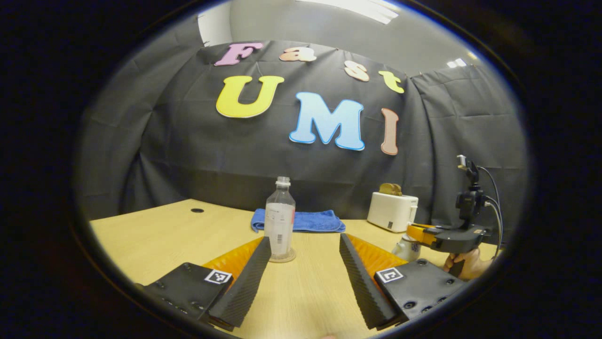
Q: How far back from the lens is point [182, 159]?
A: roughly 596 mm
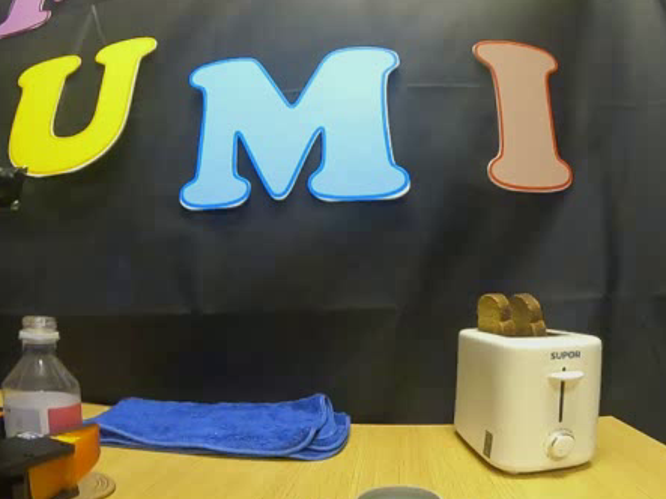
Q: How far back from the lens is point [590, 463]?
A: roughly 442 mm
